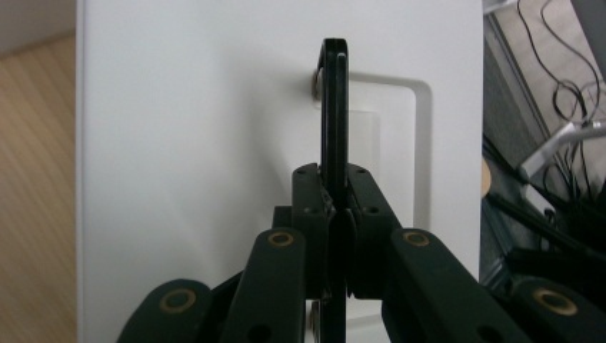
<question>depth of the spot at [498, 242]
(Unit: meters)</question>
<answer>1.53</answer>
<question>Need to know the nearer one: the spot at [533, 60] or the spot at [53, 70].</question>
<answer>spot at [53, 70]</answer>
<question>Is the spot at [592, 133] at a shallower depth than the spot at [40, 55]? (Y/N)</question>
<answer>N</answer>
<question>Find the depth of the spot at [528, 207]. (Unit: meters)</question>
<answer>1.60</answer>
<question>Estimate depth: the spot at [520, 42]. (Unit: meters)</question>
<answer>1.70</answer>
